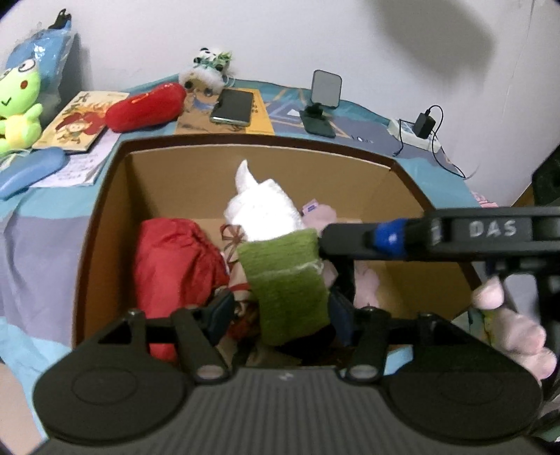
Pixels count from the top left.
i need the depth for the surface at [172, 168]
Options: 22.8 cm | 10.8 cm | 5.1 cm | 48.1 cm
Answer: 22.8 cm
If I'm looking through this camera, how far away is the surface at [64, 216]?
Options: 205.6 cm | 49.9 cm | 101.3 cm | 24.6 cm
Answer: 24.6 cm
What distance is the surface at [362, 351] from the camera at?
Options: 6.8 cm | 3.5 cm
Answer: 6.8 cm
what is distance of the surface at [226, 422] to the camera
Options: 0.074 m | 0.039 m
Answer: 0.039 m
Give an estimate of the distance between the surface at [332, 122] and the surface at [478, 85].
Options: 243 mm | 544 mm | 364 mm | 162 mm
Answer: 544 mm
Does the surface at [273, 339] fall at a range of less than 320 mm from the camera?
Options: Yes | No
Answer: Yes
